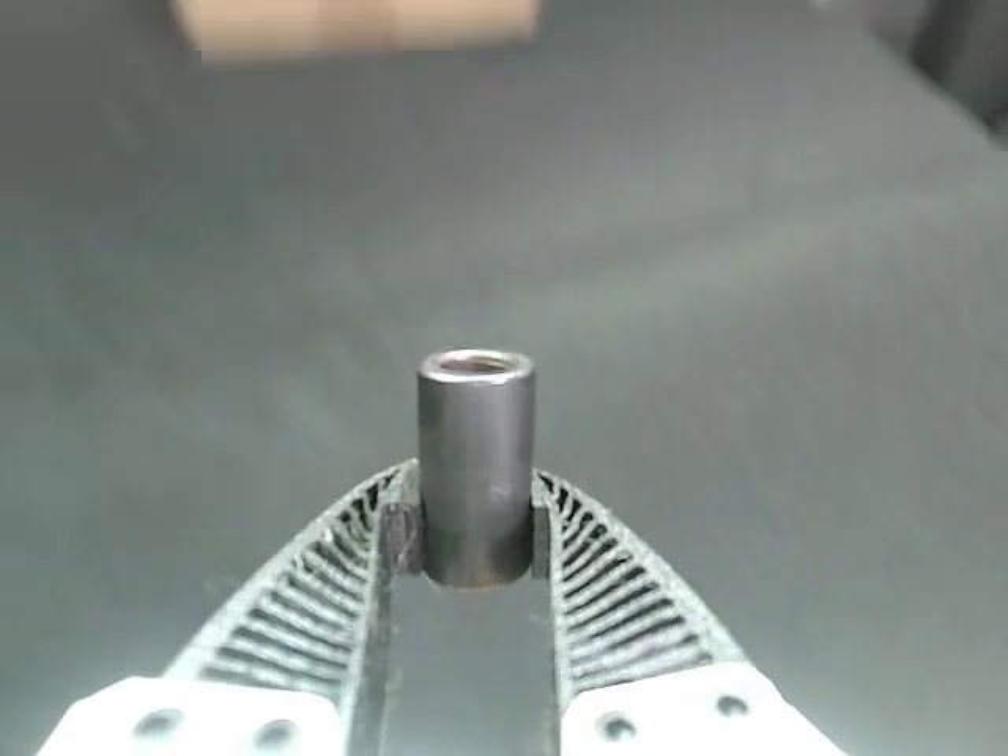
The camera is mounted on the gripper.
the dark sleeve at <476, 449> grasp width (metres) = 0.019
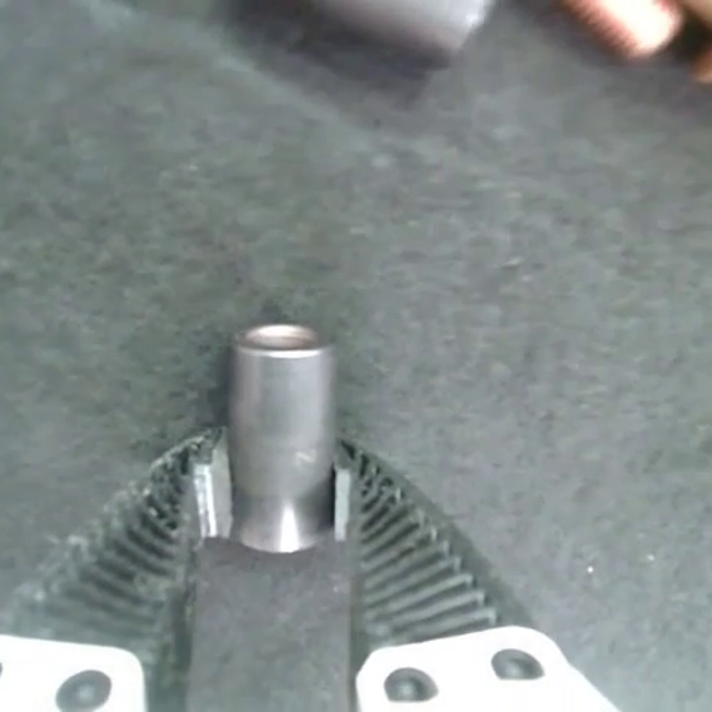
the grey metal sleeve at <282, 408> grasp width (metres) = 0.019
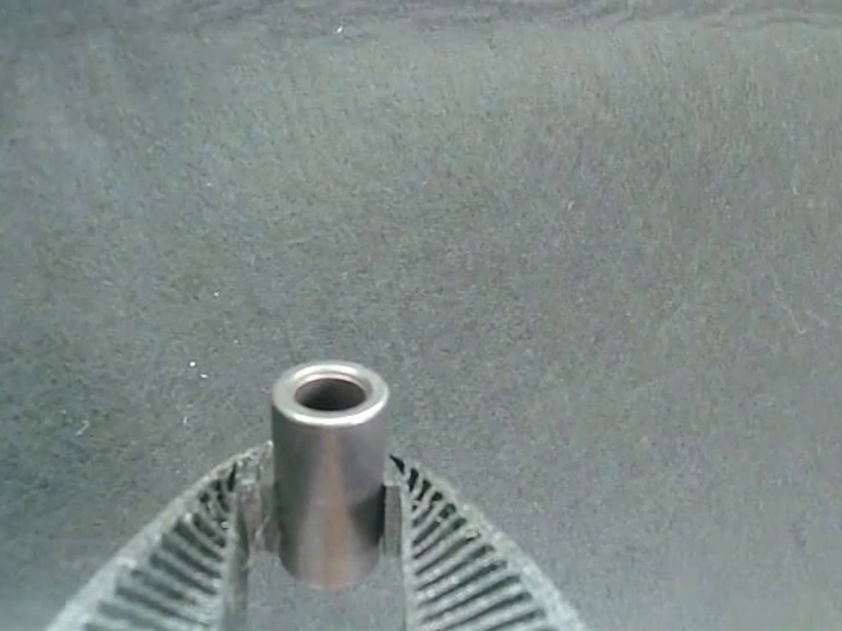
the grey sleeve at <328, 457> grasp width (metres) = 0.018
